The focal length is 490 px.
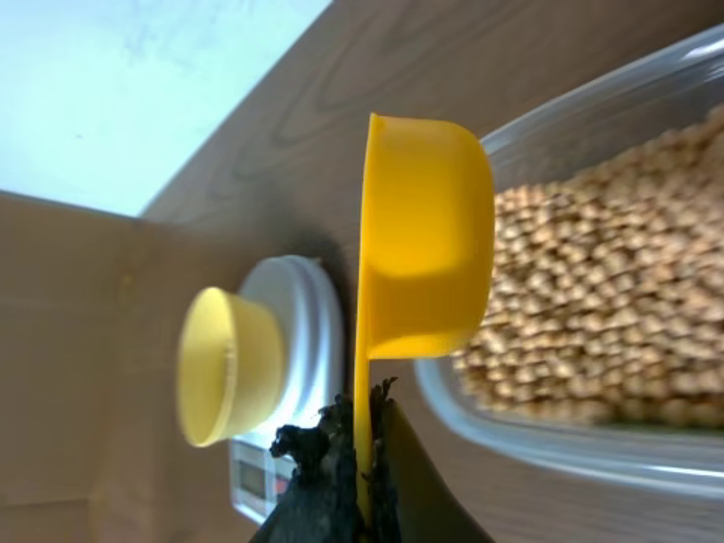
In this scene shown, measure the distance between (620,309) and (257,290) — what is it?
30.4 centimetres

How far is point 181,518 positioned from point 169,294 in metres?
0.339

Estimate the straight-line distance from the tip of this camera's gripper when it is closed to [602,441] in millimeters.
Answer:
90

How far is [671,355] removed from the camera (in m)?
0.153

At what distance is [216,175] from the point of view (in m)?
0.682

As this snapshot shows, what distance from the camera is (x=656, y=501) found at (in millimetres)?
191

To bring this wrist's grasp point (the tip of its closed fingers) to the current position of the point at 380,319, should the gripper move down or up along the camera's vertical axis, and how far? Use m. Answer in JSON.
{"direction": "up", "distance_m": 0.025}

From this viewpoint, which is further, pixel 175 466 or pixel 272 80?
pixel 175 466

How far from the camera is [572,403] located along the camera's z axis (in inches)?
6.64

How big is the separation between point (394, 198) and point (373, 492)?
5.7cm

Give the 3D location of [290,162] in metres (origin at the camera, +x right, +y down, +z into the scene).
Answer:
(-0.073, -0.111, 0.497)

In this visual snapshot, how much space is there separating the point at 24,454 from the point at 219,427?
84.3 centimetres

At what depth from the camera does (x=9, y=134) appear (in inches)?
29.71

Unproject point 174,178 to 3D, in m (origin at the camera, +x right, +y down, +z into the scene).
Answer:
(-0.338, -0.167, 0.869)

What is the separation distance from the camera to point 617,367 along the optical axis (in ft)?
0.537

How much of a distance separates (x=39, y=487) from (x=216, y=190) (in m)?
0.721

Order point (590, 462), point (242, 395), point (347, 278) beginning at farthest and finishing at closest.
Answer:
point (347, 278)
point (242, 395)
point (590, 462)

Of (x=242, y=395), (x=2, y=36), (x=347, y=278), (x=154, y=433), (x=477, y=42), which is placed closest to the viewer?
(x=477, y=42)

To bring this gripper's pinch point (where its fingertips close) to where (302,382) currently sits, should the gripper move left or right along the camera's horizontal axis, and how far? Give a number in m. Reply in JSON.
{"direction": "left", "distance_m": 0.040}

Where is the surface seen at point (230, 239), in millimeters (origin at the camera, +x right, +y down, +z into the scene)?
(-163, -40, 599)

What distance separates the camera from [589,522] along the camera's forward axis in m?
0.210

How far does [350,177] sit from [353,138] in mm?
35

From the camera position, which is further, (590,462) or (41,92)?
(41,92)

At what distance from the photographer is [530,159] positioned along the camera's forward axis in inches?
7.48

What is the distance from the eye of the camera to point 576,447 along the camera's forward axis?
149mm

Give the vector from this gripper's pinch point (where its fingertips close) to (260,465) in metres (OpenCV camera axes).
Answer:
(-0.082, 0.127, 0.311)

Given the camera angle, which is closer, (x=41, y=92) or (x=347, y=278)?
(x=347, y=278)
